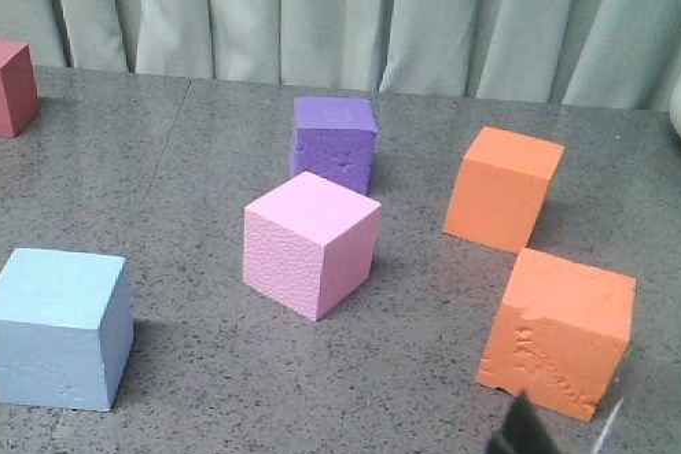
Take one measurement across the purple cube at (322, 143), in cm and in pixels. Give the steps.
Actual size ≈ 6.1 cm
Endpoints: (293, 141), (374, 147)
Size in pixels = √((374 - 293)² + (147 - 141)²) = 81 px
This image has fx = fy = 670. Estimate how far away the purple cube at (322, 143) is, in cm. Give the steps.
Depth = focal length · actual size / size in pixels = 670 · 6.1 / 81 = 50.5 cm
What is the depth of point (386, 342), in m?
0.410
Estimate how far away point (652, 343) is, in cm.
42.0
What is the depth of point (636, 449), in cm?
35.7
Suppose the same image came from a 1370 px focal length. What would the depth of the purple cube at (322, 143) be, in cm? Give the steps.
Depth = focal length · actual size / size in pixels = 1370 · 6.1 / 81 = 103.2 cm
